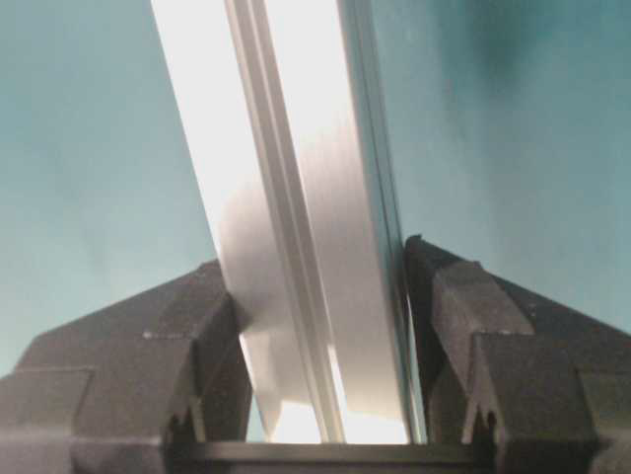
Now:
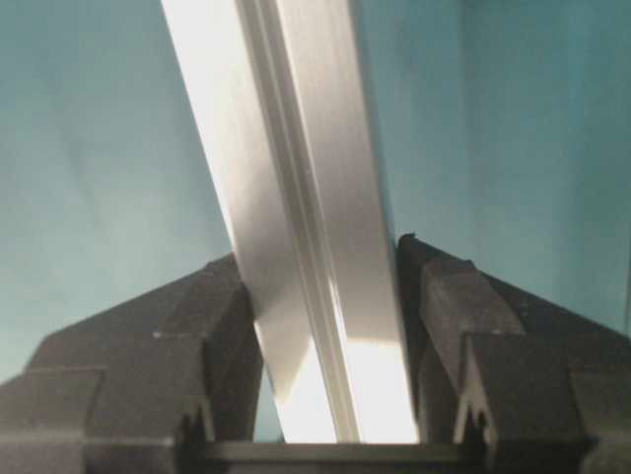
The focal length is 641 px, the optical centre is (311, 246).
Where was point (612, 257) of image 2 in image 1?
out of view
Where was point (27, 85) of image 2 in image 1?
[55, 198]
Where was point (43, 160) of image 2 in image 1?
[77, 272]
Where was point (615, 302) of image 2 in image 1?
out of view
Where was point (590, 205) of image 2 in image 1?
out of view
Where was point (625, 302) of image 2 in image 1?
out of view
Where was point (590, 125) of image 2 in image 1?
out of view
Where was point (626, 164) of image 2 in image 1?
out of view
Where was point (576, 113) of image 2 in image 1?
out of view
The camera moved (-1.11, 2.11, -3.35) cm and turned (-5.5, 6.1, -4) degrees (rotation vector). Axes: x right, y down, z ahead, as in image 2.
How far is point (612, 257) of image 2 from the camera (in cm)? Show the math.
Match in image 1: out of view, so can't triangulate
Depth by eye ~ 37.3 cm
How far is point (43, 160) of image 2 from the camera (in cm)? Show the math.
Match in image 1: (77, 272)
Lens distortion: small
With the camera's turn undone = (77, 272) rotated by (5.5, -6.1, 4) degrees = (-3, 191)
Parallax in x = -3 - 43 = -46 px
Pixels from centre = -3 - 311 = -314 px
Depth = (focal length * move right - pixels from centre * move ahead) / parallax = (641 * (-1.11) - (-314) * (-3.35)) / (-46) = (-711.51 - 1051.9) / (-46) = -1763.41 / (-46) = 38.3 cm
